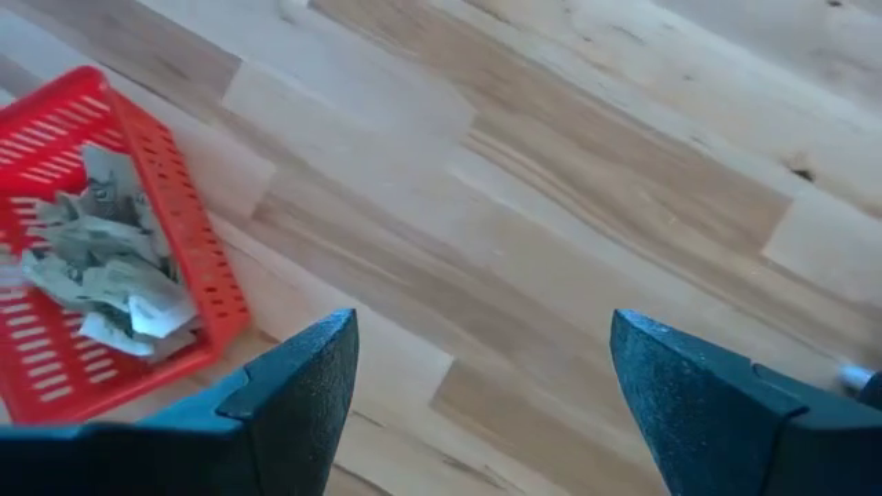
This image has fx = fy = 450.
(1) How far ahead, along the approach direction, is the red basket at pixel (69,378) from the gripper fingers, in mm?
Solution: 106 millimetres
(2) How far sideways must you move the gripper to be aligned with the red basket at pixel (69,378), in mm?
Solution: 217 millimetres to the left
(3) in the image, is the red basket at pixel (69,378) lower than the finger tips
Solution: yes
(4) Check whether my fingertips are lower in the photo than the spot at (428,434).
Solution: no
